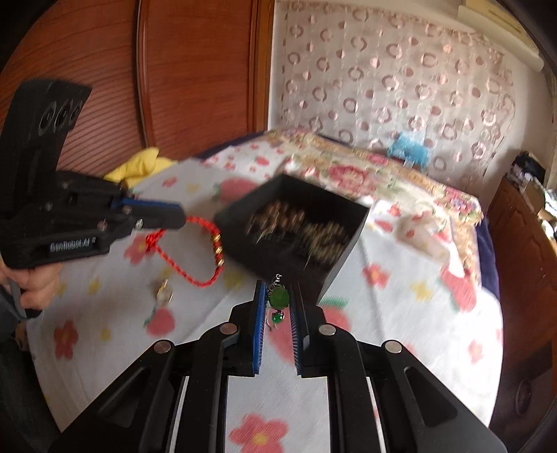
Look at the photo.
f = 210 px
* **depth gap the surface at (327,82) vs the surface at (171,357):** 152.5 cm.
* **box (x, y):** (352,223)
